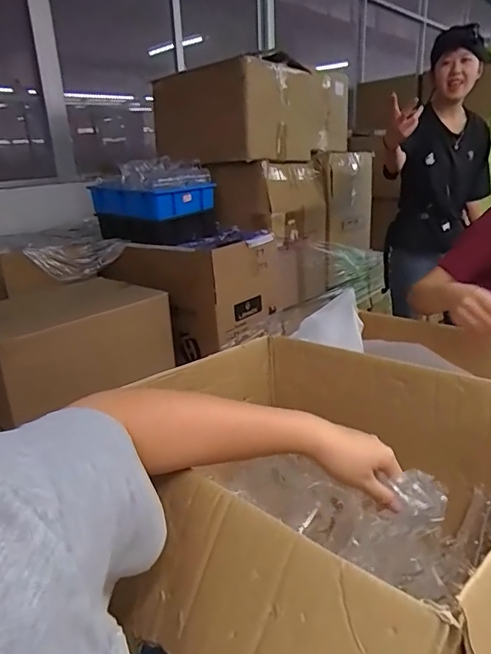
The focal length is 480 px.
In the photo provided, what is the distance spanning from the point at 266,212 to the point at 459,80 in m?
0.775

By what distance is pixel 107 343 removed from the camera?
1.235 m

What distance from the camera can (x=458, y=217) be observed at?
1.866 meters

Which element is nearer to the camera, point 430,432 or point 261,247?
point 430,432

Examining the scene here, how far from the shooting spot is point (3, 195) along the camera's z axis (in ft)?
6.810

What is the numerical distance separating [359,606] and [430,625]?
0.048 m

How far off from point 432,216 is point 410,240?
0.138 meters

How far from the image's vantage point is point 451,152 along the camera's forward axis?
1.779 meters

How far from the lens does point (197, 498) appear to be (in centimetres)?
44.6

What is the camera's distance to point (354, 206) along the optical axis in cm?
217.1

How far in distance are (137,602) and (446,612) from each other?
0.913 ft

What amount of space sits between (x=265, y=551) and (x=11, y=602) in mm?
238

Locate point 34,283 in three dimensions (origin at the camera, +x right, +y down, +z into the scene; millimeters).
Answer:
(-684, -143, 1553)

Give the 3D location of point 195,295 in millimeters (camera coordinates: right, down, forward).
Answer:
(-155, -96, 1479)

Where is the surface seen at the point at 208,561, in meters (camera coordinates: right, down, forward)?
(-0.033, 0.206, 0.417)

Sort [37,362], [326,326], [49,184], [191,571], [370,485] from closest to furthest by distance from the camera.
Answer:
[191,571] → [370,485] → [326,326] → [37,362] → [49,184]

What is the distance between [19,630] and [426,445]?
0.648 m

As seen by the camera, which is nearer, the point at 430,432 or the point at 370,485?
the point at 370,485

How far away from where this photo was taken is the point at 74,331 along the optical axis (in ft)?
3.895

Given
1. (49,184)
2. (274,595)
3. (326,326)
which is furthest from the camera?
(49,184)

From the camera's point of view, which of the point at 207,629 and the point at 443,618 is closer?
the point at 443,618

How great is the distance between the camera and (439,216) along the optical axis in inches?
72.40

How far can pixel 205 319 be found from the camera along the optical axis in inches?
59.78
